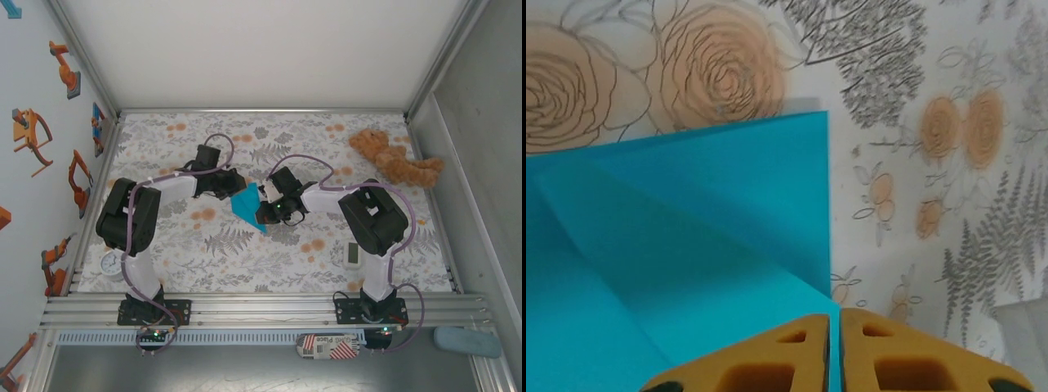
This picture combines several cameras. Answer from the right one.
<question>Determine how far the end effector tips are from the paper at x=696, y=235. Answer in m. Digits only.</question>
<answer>0.041</answer>
